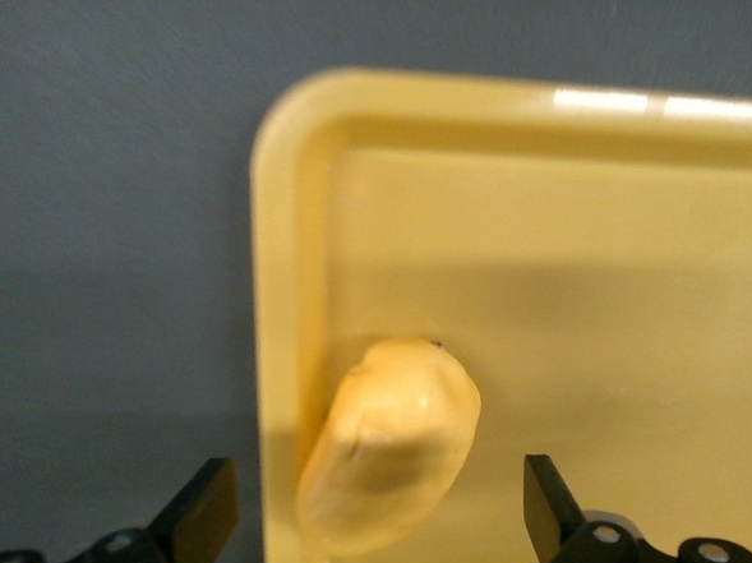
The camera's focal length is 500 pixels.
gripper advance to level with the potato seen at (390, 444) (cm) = 2
